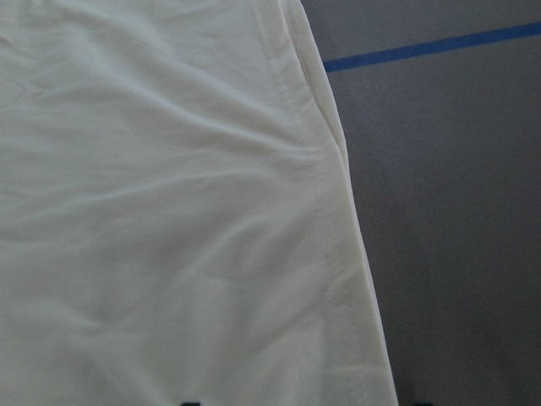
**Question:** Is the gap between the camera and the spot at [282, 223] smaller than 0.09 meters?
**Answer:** no

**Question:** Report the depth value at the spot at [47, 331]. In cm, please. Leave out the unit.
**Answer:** 19.5

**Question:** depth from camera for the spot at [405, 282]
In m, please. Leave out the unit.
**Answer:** 0.196

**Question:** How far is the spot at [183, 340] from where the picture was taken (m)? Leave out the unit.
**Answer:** 0.188

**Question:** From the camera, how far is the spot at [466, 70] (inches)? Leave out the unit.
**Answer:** 9.7

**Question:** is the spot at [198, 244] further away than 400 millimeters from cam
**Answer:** no

